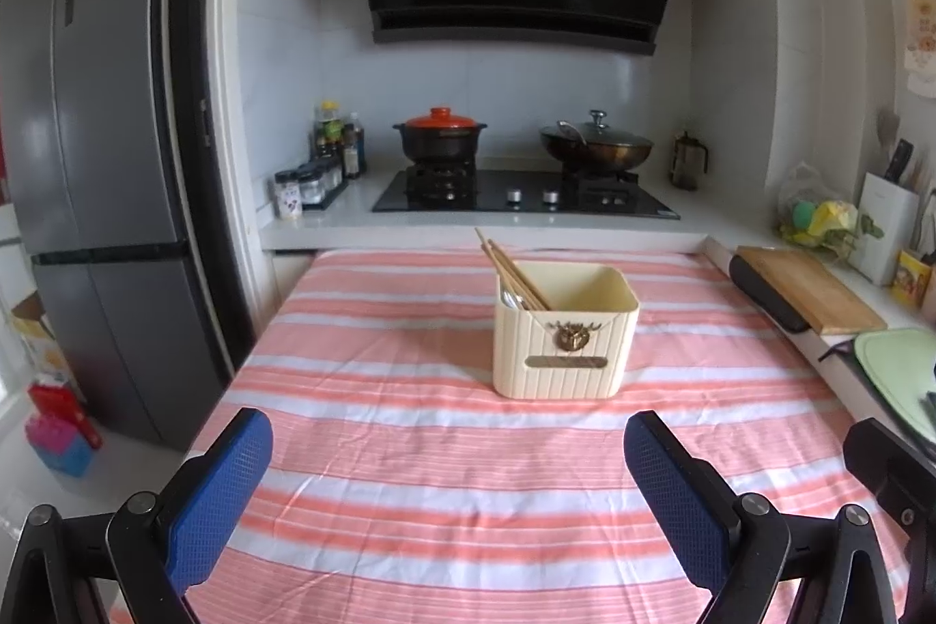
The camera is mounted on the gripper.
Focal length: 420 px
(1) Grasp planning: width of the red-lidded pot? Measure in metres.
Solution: Around 0.200 meters
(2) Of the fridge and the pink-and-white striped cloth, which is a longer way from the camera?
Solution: The fridge
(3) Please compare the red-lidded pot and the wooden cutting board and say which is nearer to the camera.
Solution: The wooden cutting board
